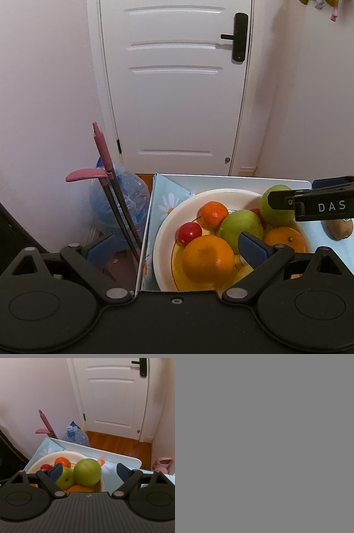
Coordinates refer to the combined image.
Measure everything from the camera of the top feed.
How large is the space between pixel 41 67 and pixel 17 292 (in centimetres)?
79.0

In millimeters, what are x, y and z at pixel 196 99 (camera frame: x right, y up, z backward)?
(113, 444, -1097)

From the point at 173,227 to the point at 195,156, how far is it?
1.143 m

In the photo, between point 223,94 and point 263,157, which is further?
point 263,157

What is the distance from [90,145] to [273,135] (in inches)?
41.45

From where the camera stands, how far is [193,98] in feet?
3.594

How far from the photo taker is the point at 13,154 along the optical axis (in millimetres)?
474

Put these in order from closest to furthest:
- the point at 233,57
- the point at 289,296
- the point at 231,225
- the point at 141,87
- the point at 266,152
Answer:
the point at 289,296 → the point at 231,225 → the point at 233,57 → the point at 141,87 → the point at 266,152

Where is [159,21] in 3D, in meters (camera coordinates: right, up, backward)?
(-0.086, 0.787, -0.802)

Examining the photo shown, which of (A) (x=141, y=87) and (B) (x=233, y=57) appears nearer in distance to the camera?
(B) (x=233, y=57)

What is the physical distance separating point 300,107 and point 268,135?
407mm

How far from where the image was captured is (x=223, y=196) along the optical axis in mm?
290

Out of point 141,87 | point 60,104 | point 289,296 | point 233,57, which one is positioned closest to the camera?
point 289,296

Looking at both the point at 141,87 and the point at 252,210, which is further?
the point at 141,87

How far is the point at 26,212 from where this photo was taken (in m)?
0.535

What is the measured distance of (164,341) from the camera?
0.128 feet

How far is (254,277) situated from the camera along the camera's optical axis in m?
0.067

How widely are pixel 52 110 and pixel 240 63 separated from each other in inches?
36.71

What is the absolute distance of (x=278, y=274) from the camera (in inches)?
2.77

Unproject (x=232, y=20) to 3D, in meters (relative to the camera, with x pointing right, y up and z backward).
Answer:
(0.278, 0.796, -0.767)

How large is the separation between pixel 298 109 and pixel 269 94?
29.7 centimetres

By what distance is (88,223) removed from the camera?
1031mm

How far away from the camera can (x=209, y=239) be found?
215 mm
